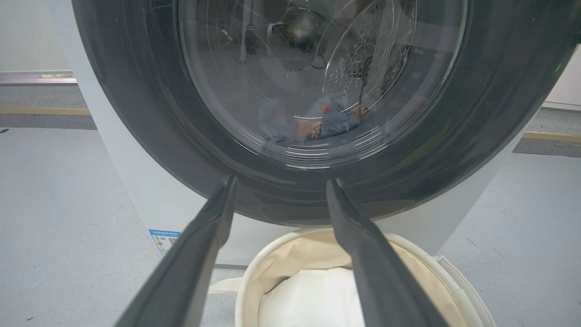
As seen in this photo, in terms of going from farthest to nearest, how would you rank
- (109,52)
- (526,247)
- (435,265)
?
(526,247), (435,265), (109,52)

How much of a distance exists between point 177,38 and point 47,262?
67.9 cm

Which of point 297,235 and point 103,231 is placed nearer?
point 297,235

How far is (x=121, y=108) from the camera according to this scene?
0.810ft

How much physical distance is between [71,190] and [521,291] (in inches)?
52.93

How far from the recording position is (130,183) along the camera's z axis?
0.365 meters

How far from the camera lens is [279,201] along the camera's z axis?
32.2 cm

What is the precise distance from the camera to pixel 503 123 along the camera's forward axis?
0.767ft

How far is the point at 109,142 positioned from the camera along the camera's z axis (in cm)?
31.7

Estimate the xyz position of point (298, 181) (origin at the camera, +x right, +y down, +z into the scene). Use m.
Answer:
(0.014, 0.033, 0.318)

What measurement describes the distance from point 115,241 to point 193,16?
62.2 centimetres

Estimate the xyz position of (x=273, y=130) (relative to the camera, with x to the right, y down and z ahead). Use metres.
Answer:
(-0.026, -0.046, 0.365)

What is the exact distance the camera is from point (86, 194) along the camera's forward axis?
721 mm

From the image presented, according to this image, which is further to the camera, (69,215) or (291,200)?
(69,215)

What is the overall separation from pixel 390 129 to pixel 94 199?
0.889m

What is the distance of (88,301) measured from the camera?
0.449 m

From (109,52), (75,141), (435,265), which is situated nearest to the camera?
(109,52)

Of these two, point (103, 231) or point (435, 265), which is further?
point (103, 231)

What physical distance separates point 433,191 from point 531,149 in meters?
1.156

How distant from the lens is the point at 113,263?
526 millimetres

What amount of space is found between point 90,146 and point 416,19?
1.268m

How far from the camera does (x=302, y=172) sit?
322mm

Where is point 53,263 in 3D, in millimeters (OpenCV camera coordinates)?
(-588, 262, 515)
